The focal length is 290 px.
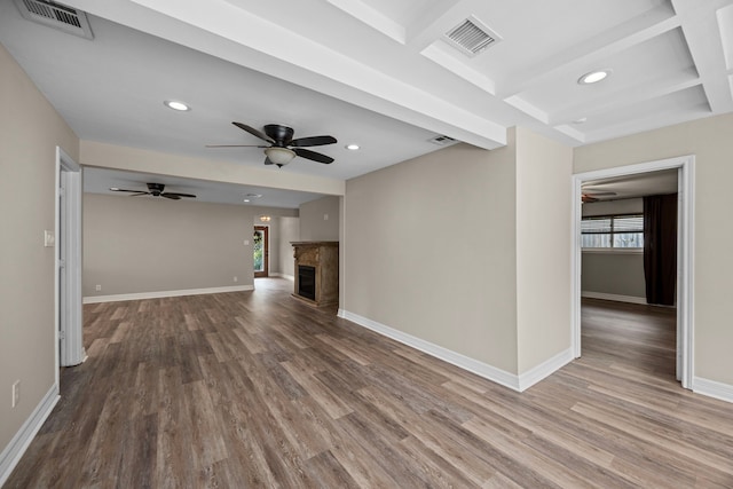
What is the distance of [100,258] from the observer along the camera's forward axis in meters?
6.42

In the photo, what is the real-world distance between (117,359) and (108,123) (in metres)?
2.51

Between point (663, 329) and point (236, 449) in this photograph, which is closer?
point (236, 449)

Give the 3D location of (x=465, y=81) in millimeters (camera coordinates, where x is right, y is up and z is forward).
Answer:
(667, 1095, 1977)

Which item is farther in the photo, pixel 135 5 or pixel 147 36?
pixel 147 36

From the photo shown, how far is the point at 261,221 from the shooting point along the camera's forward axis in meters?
11.7

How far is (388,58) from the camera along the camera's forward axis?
1730mm

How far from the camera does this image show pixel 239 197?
22.6ft

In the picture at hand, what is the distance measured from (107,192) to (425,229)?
6.94 m

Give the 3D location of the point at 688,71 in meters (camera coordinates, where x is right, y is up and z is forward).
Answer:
(2.14, 1.15, 1.95)

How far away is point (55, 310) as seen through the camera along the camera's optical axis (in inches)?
95.6

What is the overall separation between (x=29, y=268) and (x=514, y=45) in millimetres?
3377

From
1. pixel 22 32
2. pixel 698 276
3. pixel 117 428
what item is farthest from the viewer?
pixel 698 276

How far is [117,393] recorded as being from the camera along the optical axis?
8.41 ft

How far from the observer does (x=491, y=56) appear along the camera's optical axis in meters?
1.81

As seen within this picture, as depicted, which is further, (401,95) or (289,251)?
(289,251)

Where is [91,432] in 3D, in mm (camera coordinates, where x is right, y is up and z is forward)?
(-1913, -1304, 2039)

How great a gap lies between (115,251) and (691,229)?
9363 mm

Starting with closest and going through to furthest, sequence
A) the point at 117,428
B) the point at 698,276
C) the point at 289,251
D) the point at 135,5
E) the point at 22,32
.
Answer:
the point at 135,5 < the point at 22,32 < the point at 117,428 < the point at 698,276 < the point at 289,251

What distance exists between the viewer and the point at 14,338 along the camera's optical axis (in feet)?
5.82

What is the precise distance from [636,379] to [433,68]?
135 inches

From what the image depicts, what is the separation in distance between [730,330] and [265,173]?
518 centimetres

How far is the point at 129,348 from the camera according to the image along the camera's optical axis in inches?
143
